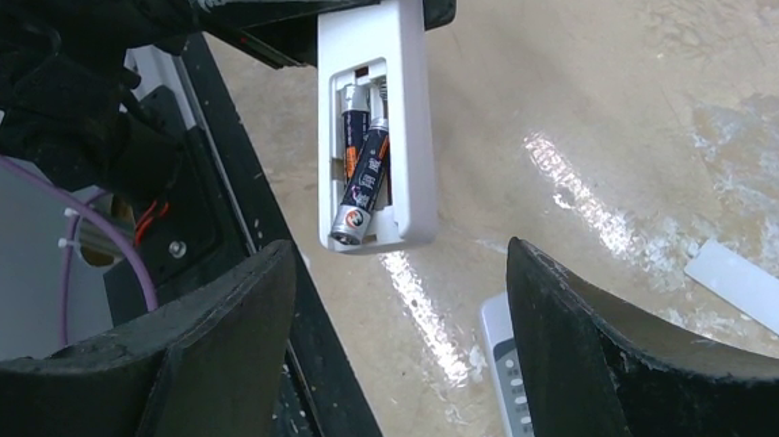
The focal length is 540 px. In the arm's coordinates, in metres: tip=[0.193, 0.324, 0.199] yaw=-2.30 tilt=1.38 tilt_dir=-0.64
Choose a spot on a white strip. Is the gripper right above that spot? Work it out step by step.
White strip: pixel (767, 299)
Where the gripper would land: (529, 357)
Error right in the picture ≈ 0.122 m
Error up in the picture ≈ 0.019 m
Picture right, in the arm's axes = (cos(yaw), sin(yaw)) = (cos(-2.30), sin(-2.30)) = (-0.666, -0.746)
Picture up, in the arm's axes = (-sin(yaw), cos(yaw)) = (0.746, -0.666)
Move = error right × picture right + error up × picture up = 0.122 × (-0.666, -0.746) + 0.019 × (0.746, -0.666) = (-0.067, -0.104) m
Target = tip + move = (0.193, 0.324) + (-0.067, -0.104) = (0.126, 0.220) m
Length of the move = √((-0.067)² + (-0.104)²) = 0.124 m
Lined up (within 0.02 m)? 0.124 ≥ 0.02, so no
